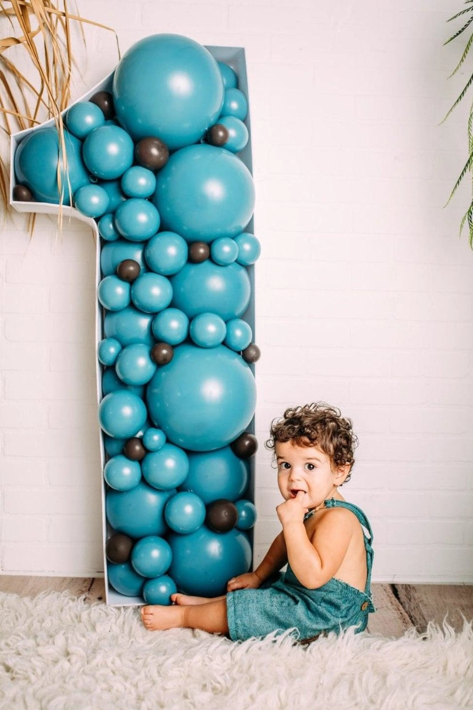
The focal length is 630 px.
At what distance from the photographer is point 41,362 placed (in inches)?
81.3

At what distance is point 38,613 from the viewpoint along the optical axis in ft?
5.52

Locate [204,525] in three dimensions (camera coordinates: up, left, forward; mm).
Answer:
(-460, 88, 1710)

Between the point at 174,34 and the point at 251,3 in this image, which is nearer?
the point at 174,34

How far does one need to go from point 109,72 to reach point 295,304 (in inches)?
37.5

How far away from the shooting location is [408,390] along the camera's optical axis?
83.0 inches

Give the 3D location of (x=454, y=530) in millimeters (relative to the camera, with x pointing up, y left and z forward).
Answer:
(-589, -731, 2128)

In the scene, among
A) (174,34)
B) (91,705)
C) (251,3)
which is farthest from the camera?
(251,3)

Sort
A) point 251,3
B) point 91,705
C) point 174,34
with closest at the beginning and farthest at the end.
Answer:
point 91,705 → point 174,34 → point 251,3

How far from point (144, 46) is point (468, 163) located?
0.96 meters

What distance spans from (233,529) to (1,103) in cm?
147

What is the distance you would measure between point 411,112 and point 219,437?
1.25m

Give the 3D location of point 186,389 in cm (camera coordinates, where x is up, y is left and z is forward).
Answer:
(-9, 13, 161)

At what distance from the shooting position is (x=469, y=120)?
1.93m

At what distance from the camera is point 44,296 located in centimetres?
205

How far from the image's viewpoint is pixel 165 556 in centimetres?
167

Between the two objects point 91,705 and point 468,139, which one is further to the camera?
point 468,139

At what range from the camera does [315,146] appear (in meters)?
2.06

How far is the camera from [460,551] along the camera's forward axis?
2128mm

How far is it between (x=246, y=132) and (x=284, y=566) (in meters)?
1.27

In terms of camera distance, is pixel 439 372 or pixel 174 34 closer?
pixel 174 34

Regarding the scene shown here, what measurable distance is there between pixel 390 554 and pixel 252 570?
543 mm

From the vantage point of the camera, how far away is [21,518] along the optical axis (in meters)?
2.08
